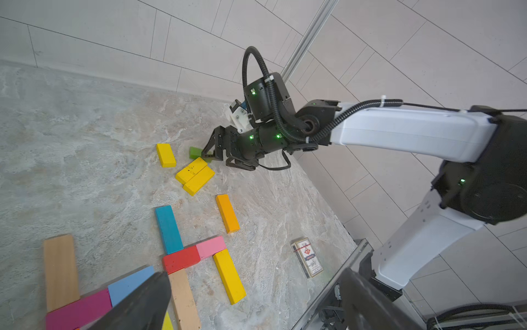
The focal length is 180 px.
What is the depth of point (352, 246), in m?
0.651
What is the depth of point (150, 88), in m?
0.569
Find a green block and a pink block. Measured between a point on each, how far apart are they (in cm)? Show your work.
Green block: at (195, 153), depth ≈ 49.9 cm
Pink block: at (213, 245), depth ≈ 37.7 cm
Offset across the image ≈ 20.5 cm
Depth offset = 49.9 - 37.7 = 12.2 cm
Distance = √(offset across the image² + depth offset²) = √(20.5² + 12.2²) = 23.9 cm
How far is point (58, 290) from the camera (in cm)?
23.3
